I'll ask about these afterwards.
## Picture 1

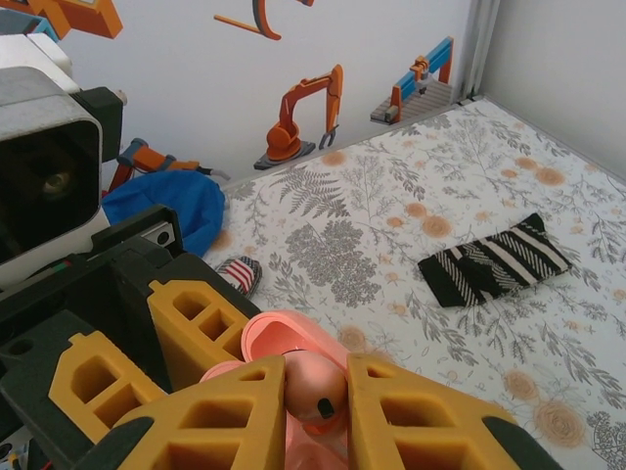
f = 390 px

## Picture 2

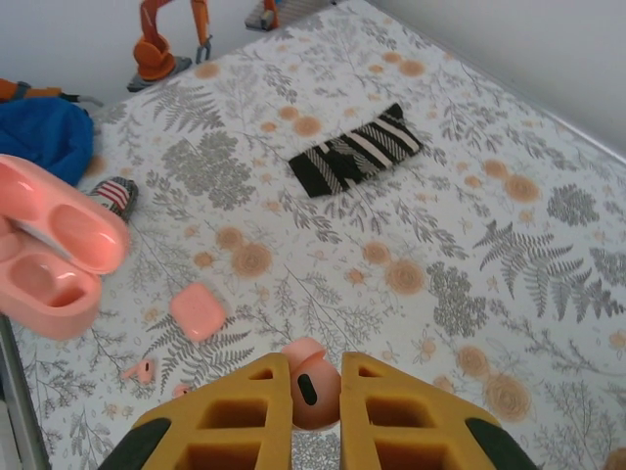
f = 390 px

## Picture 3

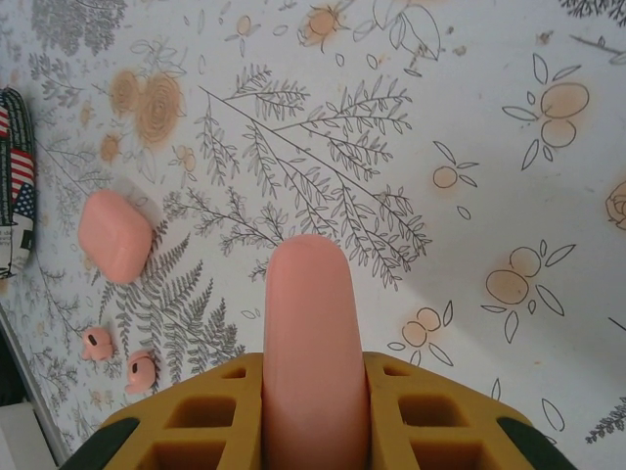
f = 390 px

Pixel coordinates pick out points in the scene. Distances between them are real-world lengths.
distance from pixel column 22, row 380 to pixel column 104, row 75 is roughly twenty-seven centimetres
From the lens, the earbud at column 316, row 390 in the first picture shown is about eight centimetres away.
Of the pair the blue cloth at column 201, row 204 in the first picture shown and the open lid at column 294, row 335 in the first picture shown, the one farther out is the blue cloth.
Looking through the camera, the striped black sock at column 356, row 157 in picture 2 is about fifty centimetres away.
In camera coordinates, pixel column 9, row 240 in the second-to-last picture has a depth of thirteen centimetres.
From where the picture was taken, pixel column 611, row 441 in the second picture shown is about thirty-three centimetres away.
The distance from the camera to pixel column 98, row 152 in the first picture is ten centimetres.
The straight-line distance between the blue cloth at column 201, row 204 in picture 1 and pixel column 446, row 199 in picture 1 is thirty-six centimetres.
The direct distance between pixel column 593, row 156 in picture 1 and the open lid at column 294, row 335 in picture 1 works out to seventy-two centimetres.
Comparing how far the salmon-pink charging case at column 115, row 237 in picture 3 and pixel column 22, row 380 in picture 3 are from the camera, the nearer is the salmon-pink charging case at column 115, row 237 in picture 3.
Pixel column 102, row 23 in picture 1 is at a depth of forty-eight centimetres.
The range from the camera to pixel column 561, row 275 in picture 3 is twelve centimetres.
